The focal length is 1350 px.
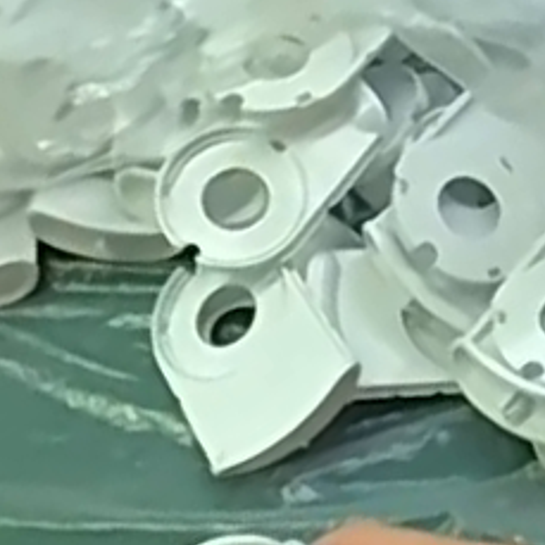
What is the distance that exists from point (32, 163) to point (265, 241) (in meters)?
0.093

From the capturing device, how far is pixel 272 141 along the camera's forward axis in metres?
0.478

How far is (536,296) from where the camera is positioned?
0.446 meters

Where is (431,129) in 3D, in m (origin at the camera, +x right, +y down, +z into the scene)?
(0.055, -0.050, 0.465)

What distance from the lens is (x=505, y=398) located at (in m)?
0.427

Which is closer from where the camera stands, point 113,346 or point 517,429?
point 517,429

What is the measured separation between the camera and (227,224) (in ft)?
1.559

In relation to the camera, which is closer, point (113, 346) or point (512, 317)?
point (512, 317)

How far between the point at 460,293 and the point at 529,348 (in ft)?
0.114

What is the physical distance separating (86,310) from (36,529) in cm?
10.3

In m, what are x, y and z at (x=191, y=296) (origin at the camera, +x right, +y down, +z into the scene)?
(-0.028, 0.008, 0.483)

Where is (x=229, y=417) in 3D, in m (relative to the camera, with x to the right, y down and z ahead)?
(-0.014, 0.048, 0.451)

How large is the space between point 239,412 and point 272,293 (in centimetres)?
4.4

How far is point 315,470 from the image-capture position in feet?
1.445

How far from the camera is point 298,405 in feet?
1.443

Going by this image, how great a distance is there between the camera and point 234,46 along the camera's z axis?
489 millimetres

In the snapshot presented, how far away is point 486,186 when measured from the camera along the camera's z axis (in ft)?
1.544

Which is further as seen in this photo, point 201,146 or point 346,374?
point 201,146

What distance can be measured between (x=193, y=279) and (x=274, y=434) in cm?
7.2

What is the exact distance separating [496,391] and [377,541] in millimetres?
107

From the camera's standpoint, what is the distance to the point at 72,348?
493 mm
